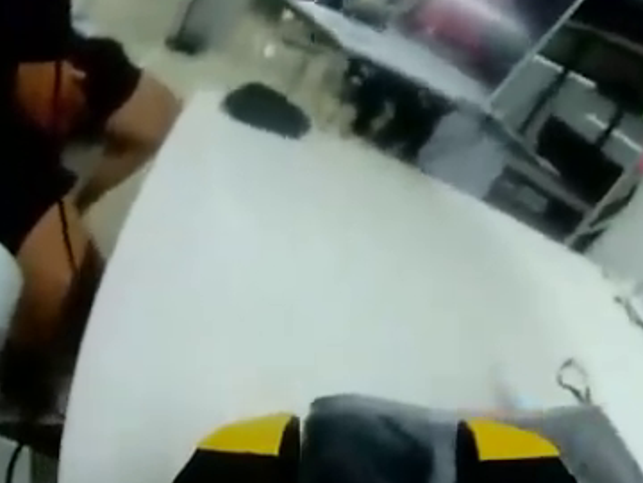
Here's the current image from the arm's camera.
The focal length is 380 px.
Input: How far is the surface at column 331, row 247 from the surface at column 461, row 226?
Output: 24cm
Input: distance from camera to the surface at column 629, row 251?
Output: 195cm
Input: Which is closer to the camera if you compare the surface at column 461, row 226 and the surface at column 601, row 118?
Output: the surface at column 461, row 226
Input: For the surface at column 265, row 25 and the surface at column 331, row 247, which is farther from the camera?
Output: the surface at column 265, row 25
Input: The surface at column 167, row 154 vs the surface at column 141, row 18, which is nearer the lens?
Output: the surface at column 167, row 154
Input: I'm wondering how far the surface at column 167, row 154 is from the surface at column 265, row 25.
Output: 374cm
